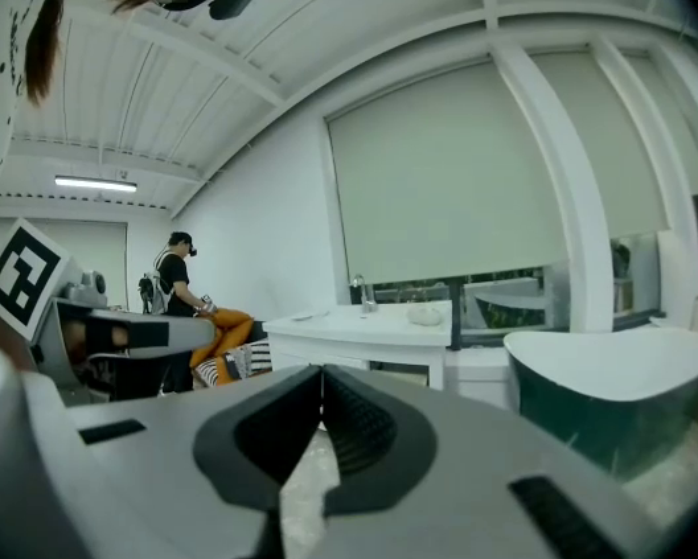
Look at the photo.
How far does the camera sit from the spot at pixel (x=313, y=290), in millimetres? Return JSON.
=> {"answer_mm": 1535}
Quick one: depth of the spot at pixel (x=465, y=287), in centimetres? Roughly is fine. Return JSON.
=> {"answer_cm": 180}
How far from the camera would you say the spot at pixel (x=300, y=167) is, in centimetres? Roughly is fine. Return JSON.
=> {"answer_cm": 151}
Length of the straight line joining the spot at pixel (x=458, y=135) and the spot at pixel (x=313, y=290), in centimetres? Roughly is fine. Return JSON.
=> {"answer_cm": 154}
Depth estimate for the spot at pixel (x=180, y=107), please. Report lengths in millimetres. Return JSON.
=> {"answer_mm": 1107}
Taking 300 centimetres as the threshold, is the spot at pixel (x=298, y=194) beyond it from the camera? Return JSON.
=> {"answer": false}
